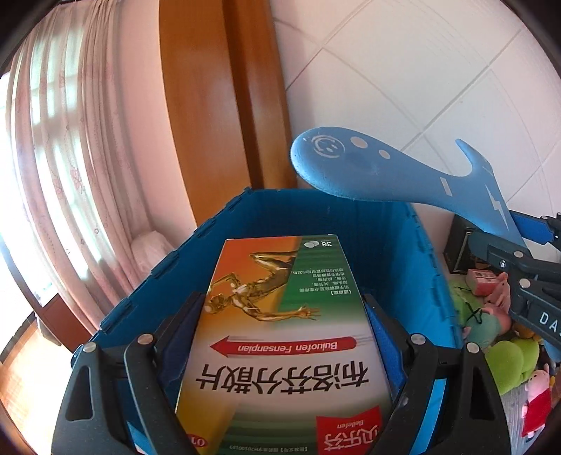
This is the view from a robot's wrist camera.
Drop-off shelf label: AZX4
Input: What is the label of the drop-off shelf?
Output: AZX4
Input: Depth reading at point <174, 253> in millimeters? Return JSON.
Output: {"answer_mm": 316}
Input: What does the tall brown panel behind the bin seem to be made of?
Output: Wood, or something that looks like it
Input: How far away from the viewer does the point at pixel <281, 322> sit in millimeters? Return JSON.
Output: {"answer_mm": 97}
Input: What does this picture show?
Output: It shows a colourful printed box near black gripper parts, with an open blue bin behind it in a room.
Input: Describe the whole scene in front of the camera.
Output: A printed box with a gold figure and a red arrow on it is near the camera, in front of an open blue bin. Black gripper parts show at the bottom and right, with a smooth blue-grey object beside the ones on the right. Behind are a pale curtain, a brown panel and a white wall, with a pile of colourful soft-looking items on the right.
